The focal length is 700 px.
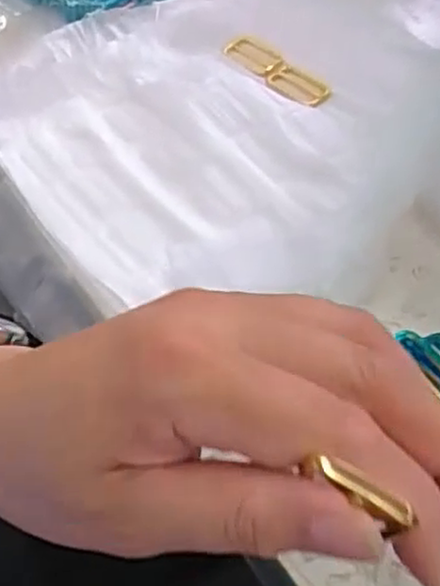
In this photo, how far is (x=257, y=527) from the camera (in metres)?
0.193

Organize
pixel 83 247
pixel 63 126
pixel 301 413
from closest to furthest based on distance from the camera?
pixel 301 413
pixel 83 247
pixel 63 126

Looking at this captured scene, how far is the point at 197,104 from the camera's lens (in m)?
0.459

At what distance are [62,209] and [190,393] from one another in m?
0.264

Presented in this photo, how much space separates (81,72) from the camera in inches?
18.98

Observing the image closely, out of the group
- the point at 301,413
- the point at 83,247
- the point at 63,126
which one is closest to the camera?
the point at 301,413

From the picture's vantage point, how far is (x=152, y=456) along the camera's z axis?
20.4 cm

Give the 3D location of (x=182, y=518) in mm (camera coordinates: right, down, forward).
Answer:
(-11, 61, 201)

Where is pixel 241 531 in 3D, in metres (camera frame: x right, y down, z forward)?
(0.005, 0.061, 0.195)

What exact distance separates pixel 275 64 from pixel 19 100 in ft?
0.642

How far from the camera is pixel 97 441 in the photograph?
20.1cm

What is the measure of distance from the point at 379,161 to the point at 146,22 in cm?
21.0

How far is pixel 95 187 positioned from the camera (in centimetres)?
43.5

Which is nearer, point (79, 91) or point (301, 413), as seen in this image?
point (301, 413)

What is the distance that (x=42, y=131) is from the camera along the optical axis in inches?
17.96

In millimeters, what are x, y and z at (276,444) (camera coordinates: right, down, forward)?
(14, 38, 192)

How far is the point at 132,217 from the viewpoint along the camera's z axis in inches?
16.74

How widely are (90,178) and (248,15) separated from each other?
0.209 metres

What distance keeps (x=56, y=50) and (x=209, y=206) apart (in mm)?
176

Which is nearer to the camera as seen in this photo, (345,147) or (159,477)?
(159,477)

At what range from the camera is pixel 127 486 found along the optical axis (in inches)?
7.98

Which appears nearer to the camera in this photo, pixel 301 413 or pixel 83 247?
pixel 301 413

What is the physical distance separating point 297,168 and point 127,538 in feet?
0.979
